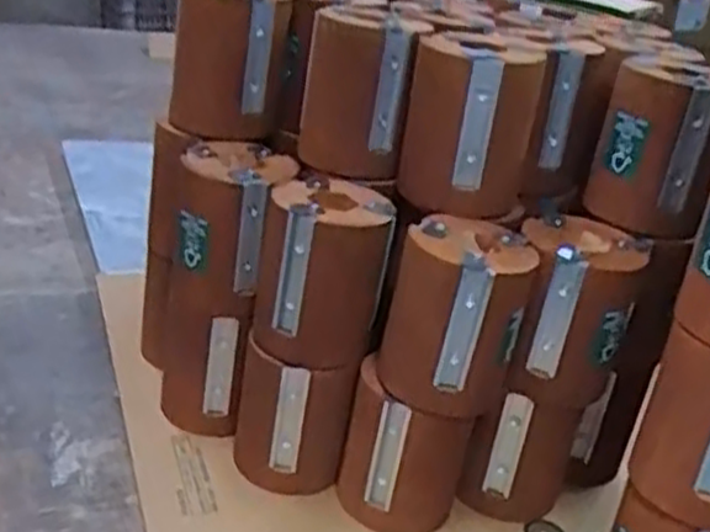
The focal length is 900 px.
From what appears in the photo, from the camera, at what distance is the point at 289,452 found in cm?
59.9

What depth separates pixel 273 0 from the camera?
644mm

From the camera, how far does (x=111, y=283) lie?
32.94 inches

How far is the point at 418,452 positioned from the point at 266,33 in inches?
12.41

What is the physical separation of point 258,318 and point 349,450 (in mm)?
107

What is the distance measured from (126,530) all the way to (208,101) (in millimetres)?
323

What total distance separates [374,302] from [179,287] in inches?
6.28

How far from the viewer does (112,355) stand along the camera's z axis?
0.74 metres

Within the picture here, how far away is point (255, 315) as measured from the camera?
606 mm

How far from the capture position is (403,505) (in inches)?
22.77

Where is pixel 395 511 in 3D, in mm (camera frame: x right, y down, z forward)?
(26, 159, 580)

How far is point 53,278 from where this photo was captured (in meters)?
0.88

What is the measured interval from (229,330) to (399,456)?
14.6 cm

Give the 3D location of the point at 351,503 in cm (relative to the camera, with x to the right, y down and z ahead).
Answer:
(-0.2, 15.7, 59.2)

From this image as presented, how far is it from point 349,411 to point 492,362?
0.11 m

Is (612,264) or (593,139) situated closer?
(612,264)

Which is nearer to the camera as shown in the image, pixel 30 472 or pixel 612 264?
pixel 612 264

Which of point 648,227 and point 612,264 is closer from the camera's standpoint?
point 612,264

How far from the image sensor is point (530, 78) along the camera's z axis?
564 mm

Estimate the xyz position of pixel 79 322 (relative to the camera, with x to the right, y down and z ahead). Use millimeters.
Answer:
(-242, 49, 780)

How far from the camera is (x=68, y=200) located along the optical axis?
39.63 inches
